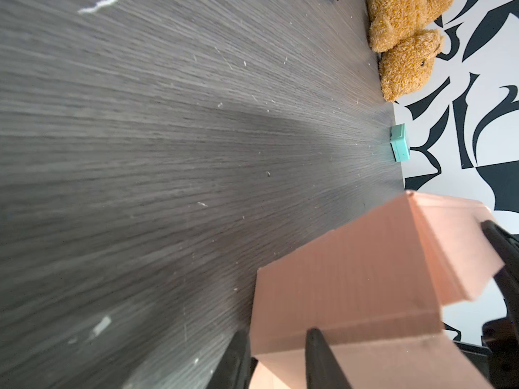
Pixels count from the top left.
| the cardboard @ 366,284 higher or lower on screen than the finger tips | higher |
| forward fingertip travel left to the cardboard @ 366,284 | 1.0cm |
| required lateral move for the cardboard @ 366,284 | right |
